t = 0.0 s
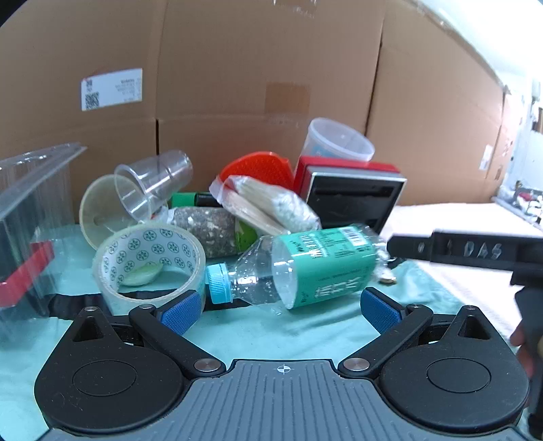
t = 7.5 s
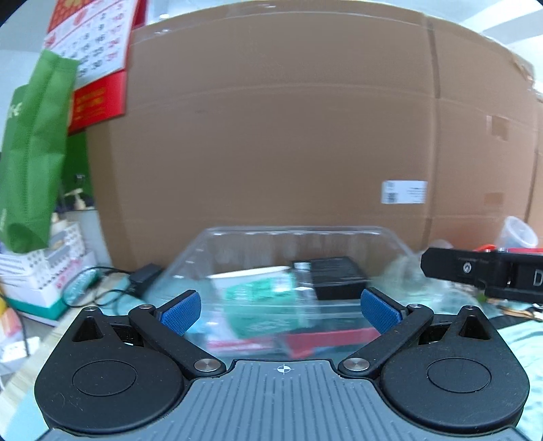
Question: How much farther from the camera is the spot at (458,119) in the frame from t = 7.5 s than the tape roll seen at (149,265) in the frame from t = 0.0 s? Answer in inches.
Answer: 4.7 inches

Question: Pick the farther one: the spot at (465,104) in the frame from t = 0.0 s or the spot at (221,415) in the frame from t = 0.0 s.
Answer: the spot at (465,104) in the frame from t = 0.0 s

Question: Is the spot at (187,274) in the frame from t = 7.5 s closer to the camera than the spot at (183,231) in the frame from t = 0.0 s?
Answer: nope

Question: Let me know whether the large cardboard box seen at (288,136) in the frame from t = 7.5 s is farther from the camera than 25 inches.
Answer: nope

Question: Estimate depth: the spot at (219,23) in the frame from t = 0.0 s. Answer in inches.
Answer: 8.8 inches

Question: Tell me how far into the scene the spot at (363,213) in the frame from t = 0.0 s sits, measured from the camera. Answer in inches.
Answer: 12.2 inches

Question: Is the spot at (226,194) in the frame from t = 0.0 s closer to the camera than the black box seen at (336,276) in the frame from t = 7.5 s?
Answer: yep

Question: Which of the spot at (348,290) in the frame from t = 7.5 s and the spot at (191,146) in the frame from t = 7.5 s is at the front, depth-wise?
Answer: the spot at (348,290) in the frame from t = 7.5 s

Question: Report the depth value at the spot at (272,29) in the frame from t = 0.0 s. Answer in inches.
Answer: 10.0 inches

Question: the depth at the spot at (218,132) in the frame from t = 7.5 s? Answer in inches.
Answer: 14.8 inches

